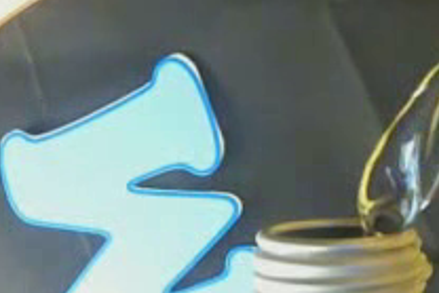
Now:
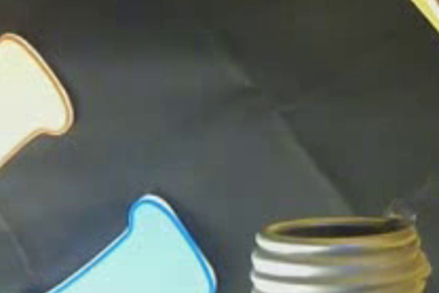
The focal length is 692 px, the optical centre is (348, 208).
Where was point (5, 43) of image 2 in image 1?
out of view
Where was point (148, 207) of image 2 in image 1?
[175, 65]
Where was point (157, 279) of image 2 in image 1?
[166, 137]
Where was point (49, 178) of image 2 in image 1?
[83, 19]
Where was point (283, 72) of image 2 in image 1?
out of view
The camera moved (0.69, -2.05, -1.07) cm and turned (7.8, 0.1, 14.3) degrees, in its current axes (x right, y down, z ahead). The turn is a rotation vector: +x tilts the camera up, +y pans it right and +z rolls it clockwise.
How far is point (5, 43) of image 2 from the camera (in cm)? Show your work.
Match in image 1: out of view, so can't triangulate
Estimated depth: about 76.0 cm
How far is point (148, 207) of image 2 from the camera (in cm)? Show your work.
Match in image 1: (175, 65)
Lens distortion: too large to triangulate
Estimated depth: about 71.0 cm
